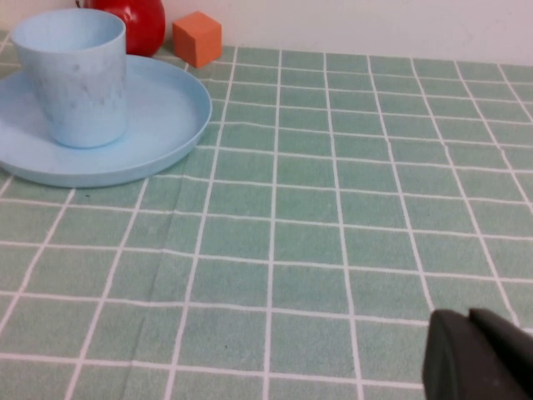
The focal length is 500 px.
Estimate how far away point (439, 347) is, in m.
0.10
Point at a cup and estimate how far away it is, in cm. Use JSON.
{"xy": [73, 77], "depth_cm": 35.0}
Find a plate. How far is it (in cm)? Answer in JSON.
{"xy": [167, 117], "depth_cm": 45.1}
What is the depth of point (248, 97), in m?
0.50
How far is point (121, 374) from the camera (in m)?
0.27
